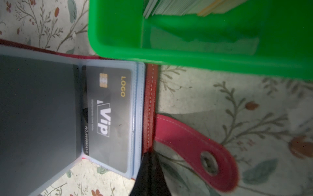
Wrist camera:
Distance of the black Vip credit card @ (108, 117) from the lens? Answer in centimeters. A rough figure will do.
10 cm from the camera.
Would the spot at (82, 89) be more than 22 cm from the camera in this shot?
no
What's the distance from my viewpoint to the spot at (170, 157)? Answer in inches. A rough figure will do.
4 in.
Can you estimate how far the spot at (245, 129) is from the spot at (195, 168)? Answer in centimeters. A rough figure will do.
I'd say 4 cm.
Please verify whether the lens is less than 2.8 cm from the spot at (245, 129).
no
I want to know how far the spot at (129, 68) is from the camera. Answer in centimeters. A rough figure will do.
Its depth is about 8 cm.
